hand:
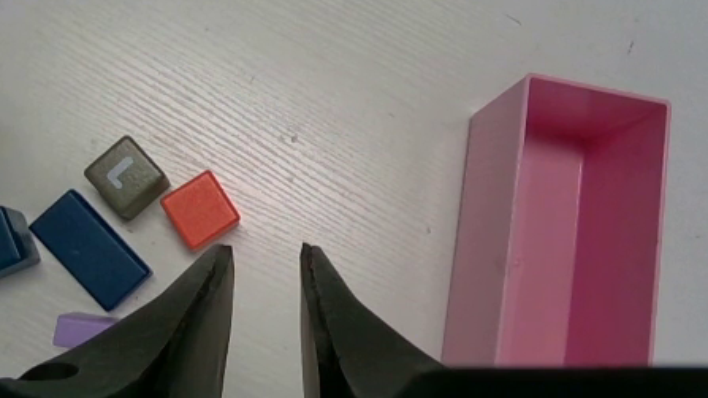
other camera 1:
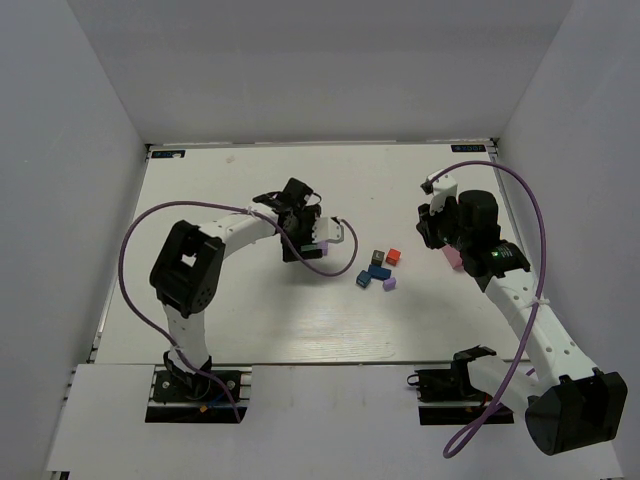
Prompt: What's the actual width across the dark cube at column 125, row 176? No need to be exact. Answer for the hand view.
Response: 3 cm.

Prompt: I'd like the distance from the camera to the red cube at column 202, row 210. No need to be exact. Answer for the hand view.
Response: 31 cm.

